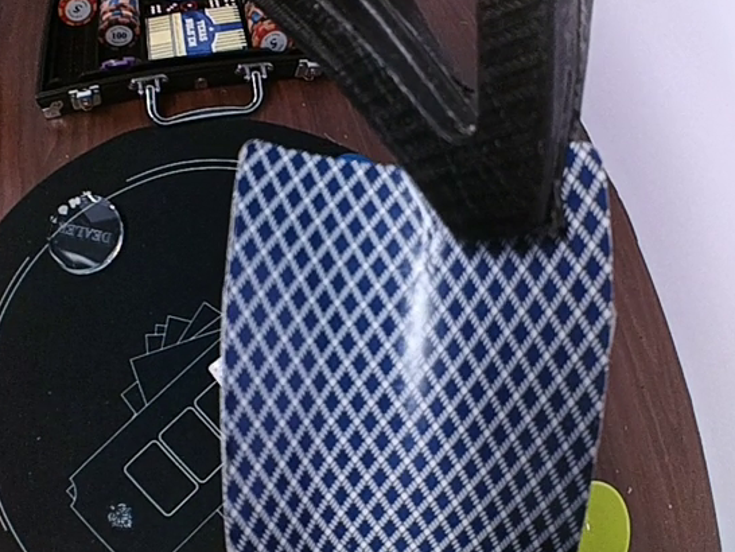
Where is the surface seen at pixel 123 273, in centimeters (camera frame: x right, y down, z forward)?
(-18.1, -0.3, 30.6)

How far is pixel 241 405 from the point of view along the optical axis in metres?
0.060

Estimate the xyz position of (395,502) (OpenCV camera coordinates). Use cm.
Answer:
(0.4, 3.2, 6.0)

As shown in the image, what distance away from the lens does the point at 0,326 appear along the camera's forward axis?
0.261 metres

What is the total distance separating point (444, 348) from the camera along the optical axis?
6.1cm

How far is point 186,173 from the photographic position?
34.6 cm

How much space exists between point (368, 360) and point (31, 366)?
31.8 cm

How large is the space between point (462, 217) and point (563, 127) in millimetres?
19

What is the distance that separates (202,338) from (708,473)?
61.7 centimetres

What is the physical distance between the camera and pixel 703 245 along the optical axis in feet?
1.428

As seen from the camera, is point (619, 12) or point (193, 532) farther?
point (619, 12)

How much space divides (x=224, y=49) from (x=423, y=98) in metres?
0.381

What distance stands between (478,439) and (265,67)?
39.4cm

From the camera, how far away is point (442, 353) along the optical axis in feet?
0.202

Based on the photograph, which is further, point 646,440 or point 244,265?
point 646,440

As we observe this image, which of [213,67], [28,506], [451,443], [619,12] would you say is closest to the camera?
[451,443]

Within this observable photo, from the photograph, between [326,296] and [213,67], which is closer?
[326,296]

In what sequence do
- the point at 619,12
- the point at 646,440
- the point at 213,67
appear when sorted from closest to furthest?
1. the point at 213,67
2. the point at 646,440
3. the point at 619,12

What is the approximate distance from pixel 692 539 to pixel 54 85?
828 millimetres

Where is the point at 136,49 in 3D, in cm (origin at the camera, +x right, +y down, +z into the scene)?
(-21.4, -20.9, 35.0)

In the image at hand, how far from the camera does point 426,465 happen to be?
6.0cm

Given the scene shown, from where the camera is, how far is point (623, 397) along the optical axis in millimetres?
424

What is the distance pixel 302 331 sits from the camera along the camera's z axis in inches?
2.45
